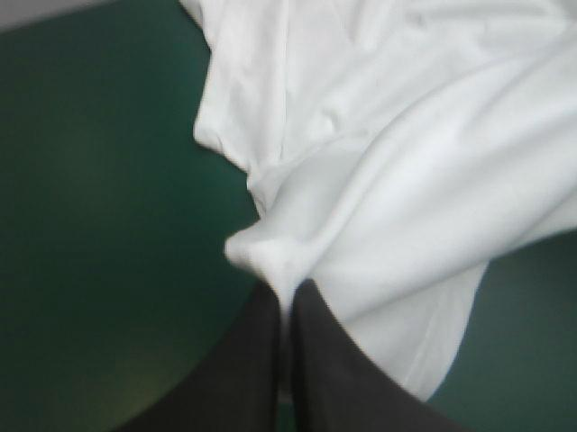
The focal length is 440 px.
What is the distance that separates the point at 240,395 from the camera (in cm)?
6.7

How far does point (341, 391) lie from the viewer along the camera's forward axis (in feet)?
0.224

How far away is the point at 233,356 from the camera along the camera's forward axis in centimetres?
7.9

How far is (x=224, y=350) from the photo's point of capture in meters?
0.083

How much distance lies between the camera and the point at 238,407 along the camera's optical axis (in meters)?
0.063

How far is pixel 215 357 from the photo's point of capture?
0.258ft

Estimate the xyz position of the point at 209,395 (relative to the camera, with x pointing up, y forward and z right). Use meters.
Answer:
(-0.030, 0.067, -0.011)

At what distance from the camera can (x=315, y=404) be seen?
6.6 centimetres

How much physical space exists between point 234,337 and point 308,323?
15 mm

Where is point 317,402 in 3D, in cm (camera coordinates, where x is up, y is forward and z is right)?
(-3.1, 6.6, 0.5)

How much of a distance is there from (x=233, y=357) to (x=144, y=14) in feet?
1.319

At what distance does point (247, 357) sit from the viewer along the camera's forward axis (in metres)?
0.079

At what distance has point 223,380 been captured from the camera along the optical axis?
0.072m

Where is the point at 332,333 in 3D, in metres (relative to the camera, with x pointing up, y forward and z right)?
(-0.027, 0.088, 0.009)
